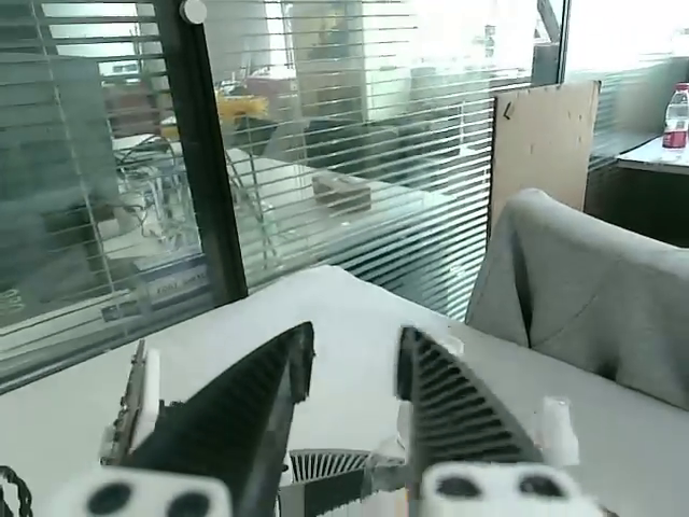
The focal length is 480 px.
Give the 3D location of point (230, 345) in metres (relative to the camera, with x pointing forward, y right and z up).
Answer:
(0.670, -0.171, -0.119)

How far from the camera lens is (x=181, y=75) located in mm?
694

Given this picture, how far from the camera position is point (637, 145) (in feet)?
5.35

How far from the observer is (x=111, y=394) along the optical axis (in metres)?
0.59

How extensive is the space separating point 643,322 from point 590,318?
0.06 metres

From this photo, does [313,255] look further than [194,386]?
Yes

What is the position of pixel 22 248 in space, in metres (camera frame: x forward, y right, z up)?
(0.655, -0.448, 0.014)

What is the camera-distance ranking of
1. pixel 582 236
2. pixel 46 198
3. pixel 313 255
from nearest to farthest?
pixel 582 236, pixel 46 198, pixel 313 255

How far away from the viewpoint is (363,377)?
588 millimetres

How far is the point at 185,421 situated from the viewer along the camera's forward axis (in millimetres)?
92

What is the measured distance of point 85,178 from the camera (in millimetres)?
684

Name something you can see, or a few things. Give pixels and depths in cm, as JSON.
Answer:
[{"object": "cardboard sheet", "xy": [545, 135], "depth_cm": 115.8}]

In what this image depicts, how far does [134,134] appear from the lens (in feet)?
2.29

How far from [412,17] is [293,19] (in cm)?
27.4

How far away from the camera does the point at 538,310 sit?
0.57 metres

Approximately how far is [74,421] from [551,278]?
556 millimetres

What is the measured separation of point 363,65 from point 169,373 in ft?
2.07

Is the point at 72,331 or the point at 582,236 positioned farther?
the point at 72,331
